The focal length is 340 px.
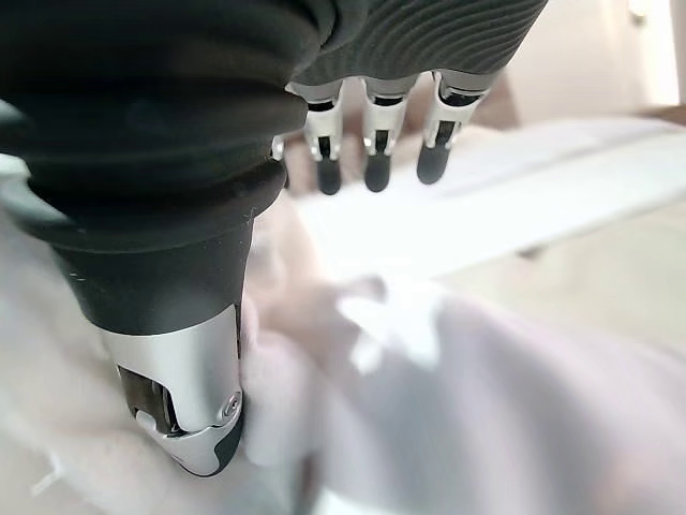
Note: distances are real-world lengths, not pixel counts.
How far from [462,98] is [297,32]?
0.328ft

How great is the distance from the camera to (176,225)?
51 mm

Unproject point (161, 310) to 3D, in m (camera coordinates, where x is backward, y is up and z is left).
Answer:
(-0.070, -0.008, 0.034)

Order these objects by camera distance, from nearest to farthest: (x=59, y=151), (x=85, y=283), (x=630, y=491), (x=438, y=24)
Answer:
(x=59, y=151)
(x=85, y=283)
(x=438, y=24)
(x=630, y=491)

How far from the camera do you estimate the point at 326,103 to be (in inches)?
5.52

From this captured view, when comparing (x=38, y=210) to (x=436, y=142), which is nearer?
(x=38, y=210)

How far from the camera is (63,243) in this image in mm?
46

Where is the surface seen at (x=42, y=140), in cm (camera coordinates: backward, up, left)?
(-3.9, 1.5, 3.3)

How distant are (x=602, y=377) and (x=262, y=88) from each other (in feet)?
0.529

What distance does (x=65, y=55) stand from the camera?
2.41 inches

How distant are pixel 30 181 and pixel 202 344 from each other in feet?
0.155

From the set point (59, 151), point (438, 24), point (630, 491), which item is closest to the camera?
point (59, 151)

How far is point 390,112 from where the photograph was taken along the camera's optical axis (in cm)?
15.1

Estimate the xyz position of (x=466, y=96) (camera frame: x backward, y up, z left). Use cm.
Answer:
(-13.4, 7.0, -5.5)

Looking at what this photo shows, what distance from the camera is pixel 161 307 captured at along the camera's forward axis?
7.0cm

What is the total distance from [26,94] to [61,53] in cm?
3.2

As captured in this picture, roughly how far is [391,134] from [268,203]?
11.5 centimetres

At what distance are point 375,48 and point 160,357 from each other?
101 mm

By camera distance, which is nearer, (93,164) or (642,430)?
(93,164)

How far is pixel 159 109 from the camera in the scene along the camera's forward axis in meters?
0.042

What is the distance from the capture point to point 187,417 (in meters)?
0.089

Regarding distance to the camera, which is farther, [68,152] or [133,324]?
[133,324]

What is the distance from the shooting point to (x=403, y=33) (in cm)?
9.2
